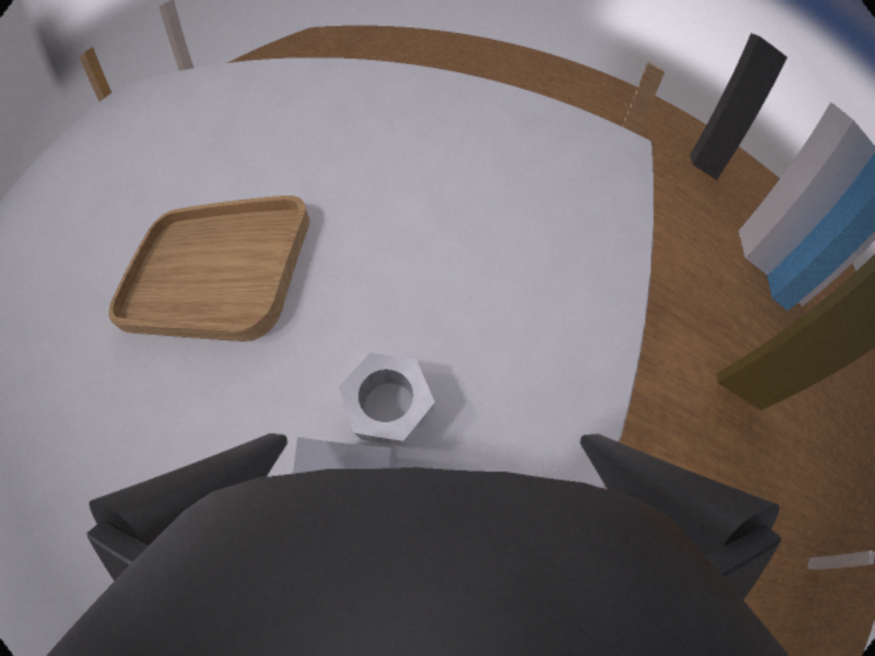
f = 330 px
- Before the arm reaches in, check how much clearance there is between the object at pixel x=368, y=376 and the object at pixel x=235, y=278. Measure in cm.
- ~6.5cm
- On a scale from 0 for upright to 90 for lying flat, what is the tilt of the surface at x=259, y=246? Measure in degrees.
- ~90°
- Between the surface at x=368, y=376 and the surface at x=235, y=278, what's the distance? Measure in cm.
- ~12.5cm
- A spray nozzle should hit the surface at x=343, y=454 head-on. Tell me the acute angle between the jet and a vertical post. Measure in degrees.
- ~0°
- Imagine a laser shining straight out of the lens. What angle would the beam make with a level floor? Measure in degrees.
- ~62°
